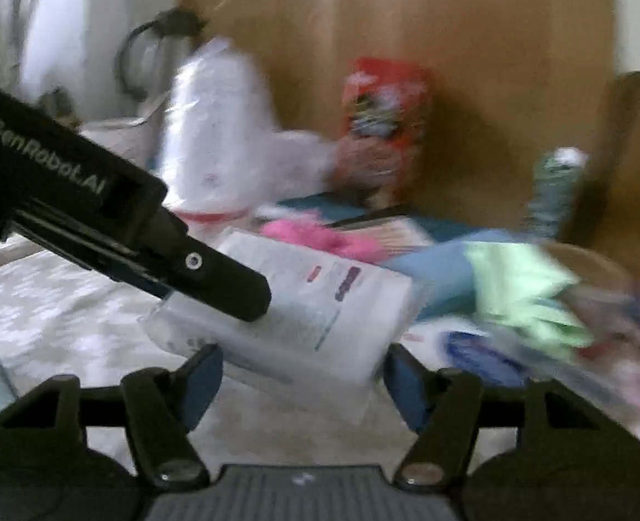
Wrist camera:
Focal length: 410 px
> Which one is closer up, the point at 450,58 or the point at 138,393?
The point at 138,393.
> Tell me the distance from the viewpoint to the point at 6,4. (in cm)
Approximately 74.5 cm.
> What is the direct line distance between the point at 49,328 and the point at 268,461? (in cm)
Approximately 17.0 cm.
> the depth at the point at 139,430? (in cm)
Approximately 6.3 cm.
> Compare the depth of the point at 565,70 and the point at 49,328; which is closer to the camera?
The point at 49,328.
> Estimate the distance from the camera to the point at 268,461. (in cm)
Approximately 16.3 cm.
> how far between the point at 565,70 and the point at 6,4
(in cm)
Approximately 135.4 cm.
